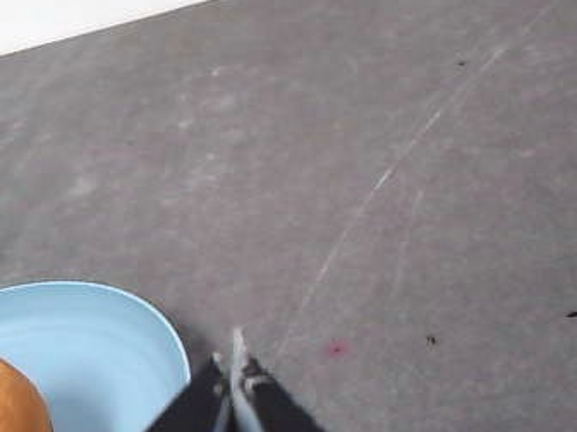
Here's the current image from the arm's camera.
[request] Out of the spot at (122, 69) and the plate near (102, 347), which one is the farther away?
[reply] spot at (122, 69)
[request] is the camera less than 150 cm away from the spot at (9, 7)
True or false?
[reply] True.
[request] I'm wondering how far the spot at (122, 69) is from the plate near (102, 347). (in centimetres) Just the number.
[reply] 37.2
